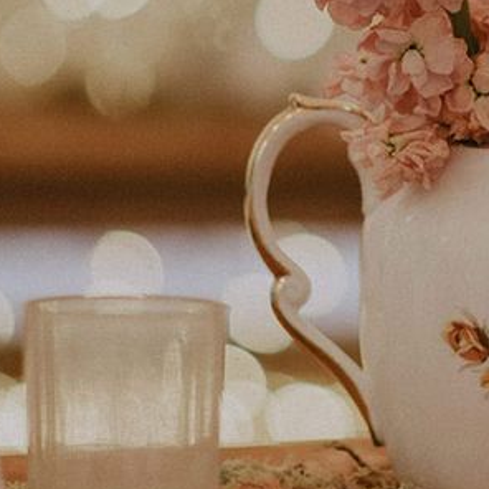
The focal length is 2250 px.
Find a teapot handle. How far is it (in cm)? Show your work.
Location: (278, 258)
Opposite edges: (288, 103), (377, 443)
Size in pixels = sqrt((377 - 288)^2 + (443 - 103)^2) = 351 px
True size ≈ 14.4 cm
Distance from the camera = focal length * true size / size in pixels = 2250 * 14.4 / 351 = 92.3 cm
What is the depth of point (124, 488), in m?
0.75
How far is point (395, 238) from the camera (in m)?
0.90
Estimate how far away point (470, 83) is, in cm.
89.1
